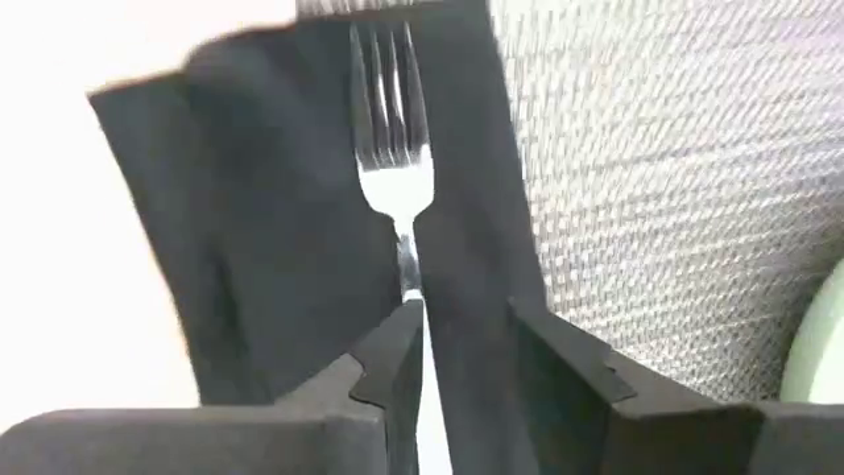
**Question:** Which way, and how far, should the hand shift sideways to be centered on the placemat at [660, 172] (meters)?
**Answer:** 0.083 meters right

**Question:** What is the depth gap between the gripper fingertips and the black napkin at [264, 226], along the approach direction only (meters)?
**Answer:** 0.041 meters

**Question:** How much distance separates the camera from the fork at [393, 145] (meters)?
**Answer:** 0.144 meters

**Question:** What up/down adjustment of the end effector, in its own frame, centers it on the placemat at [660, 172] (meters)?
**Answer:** 0.024 meters up

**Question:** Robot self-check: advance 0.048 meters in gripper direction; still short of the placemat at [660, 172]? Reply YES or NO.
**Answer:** YES

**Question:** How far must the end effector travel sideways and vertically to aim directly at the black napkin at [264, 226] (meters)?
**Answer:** 0.065 meters left; 0.011 meters up

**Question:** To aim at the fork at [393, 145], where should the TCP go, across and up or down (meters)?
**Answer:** 0.021 meters left; 0.037 meters up

